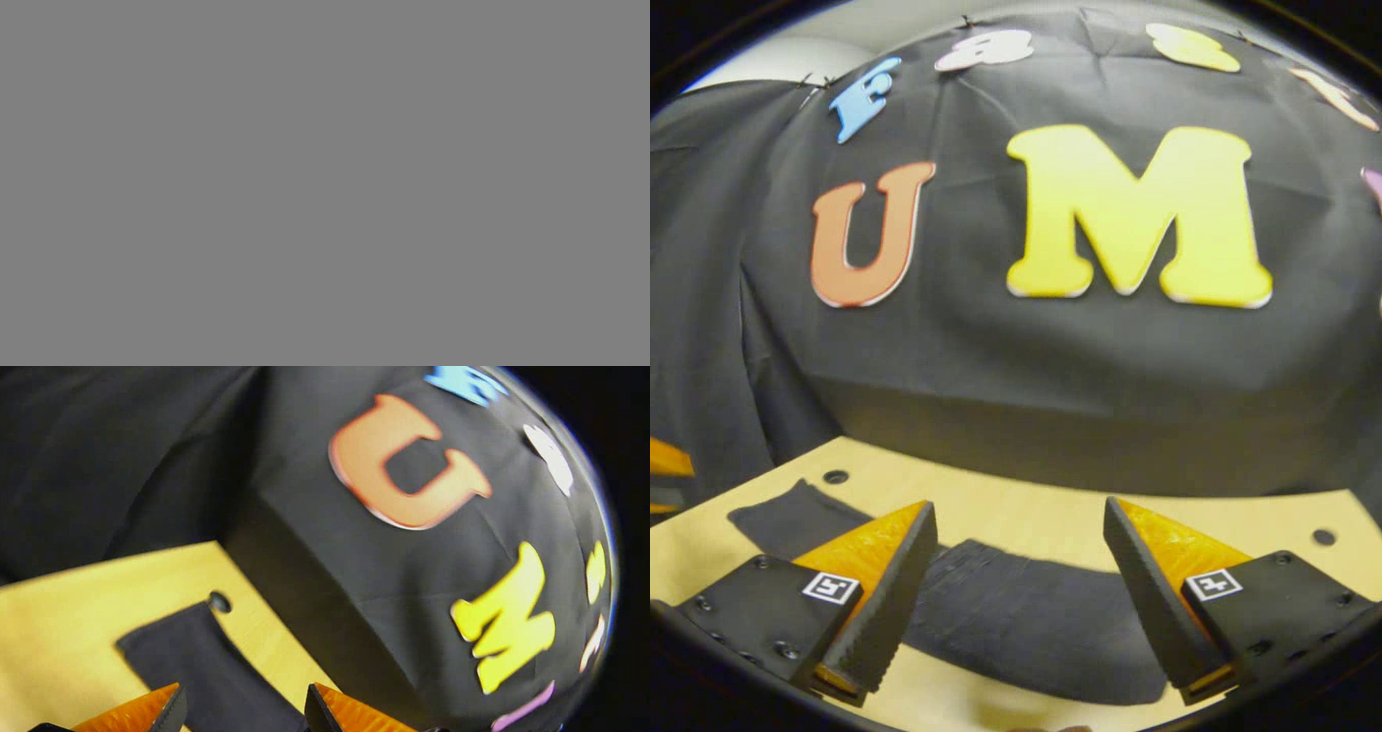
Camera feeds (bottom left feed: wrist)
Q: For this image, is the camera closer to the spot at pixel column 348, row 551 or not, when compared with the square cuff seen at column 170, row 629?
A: no
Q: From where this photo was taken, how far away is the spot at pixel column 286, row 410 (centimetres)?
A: 49.5 cm
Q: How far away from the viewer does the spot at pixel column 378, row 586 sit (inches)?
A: 20.8 in
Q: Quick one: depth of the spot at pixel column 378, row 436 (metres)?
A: 0.514 m
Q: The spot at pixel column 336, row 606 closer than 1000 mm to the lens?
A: yes
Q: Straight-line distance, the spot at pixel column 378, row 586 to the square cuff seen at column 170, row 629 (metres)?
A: 0.415 m
